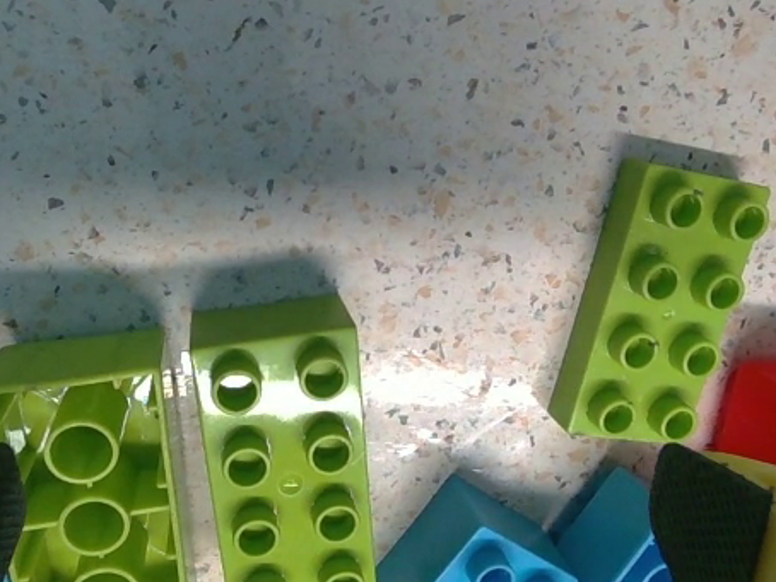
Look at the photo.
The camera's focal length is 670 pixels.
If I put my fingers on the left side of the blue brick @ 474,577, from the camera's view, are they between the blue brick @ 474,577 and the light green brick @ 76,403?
yes
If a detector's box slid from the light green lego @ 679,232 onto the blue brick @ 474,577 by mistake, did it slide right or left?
left
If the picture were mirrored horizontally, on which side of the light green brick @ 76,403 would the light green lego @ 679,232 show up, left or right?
left
